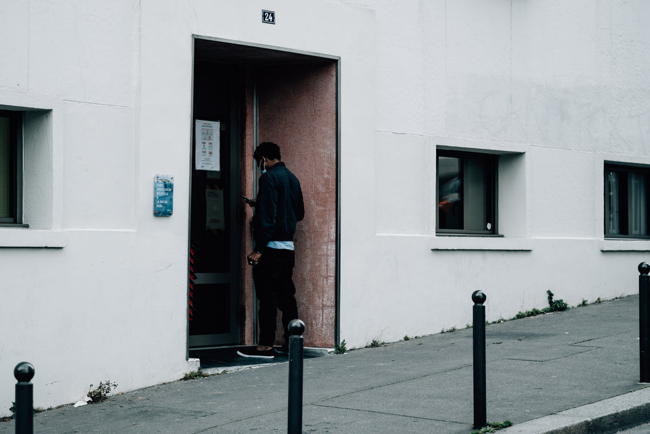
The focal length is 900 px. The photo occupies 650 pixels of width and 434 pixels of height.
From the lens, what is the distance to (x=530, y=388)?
7355mm

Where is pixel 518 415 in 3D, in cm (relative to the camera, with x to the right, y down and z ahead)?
(138, 142, 641)

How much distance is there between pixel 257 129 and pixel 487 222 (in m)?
3.50

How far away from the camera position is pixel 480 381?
19.6 ft

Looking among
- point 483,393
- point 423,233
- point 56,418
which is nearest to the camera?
point 483,393

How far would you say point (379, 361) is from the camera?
29.4 ft

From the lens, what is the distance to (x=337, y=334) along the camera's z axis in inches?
376

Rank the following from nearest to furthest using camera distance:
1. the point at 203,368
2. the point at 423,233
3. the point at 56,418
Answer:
the point at 56,418 < the point at 203,368 < the point at 423,233

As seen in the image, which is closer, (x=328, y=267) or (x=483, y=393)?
(x=483, y=393)

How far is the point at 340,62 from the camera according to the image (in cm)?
969

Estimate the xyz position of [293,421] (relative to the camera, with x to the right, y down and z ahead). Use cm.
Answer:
(-17, 108, 474)

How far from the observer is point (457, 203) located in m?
11.4

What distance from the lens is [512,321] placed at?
11.3m

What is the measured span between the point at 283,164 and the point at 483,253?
3045mm

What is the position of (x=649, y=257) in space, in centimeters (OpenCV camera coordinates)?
(474, 60, 1308)

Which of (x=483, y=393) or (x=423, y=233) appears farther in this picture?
(x=423, y=233)

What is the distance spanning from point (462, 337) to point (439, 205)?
174 cm

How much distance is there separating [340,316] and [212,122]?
254 cm

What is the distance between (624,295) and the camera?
1275 cm

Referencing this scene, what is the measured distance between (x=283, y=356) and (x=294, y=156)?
7.20 feet

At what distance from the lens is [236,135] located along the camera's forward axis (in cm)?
1008

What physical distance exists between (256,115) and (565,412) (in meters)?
5.16
